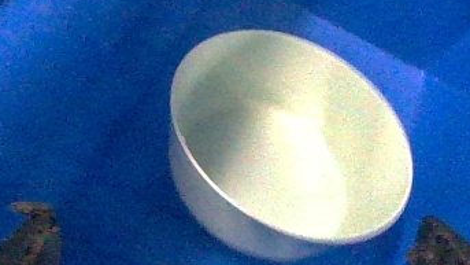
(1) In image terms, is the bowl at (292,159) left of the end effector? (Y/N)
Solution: N
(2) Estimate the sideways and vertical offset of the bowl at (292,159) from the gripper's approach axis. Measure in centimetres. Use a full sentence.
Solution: To center the bowl at (292,159) on the tool axis, the gripper moves 5 cm right and 11 cm down.
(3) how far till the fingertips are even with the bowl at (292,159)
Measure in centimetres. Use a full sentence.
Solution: Along the tool axis, the bowl at (292,159) sits beyond the tool tip by 17 cm.
